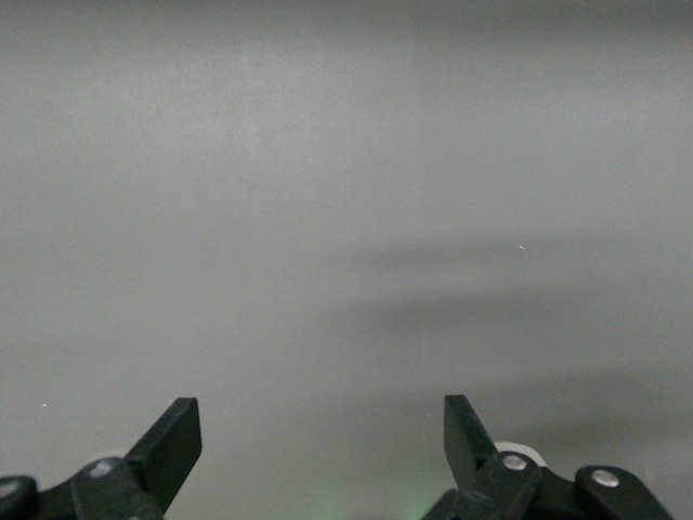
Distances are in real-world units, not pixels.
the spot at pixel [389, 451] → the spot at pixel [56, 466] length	51 cm
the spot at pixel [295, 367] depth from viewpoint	61 cm
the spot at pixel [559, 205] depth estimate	56 cm
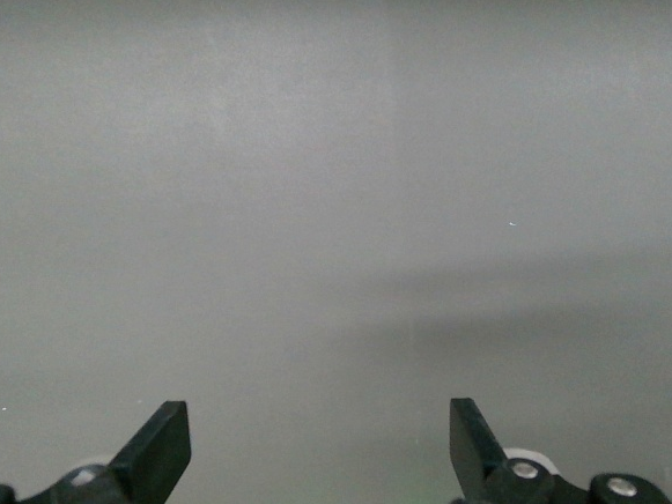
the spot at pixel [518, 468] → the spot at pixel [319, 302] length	48 cm
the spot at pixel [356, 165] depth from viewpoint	55 cm
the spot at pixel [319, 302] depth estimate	58 cm
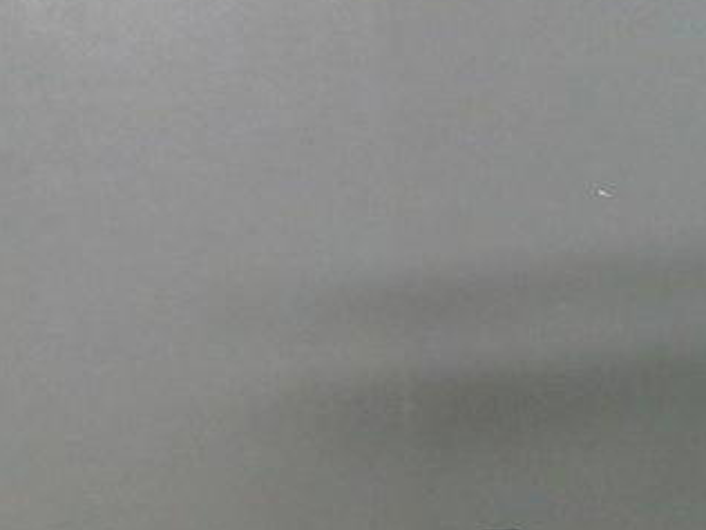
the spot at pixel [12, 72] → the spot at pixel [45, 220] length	9 cm
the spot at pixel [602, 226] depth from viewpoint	58 cm
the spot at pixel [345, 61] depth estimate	54 cm
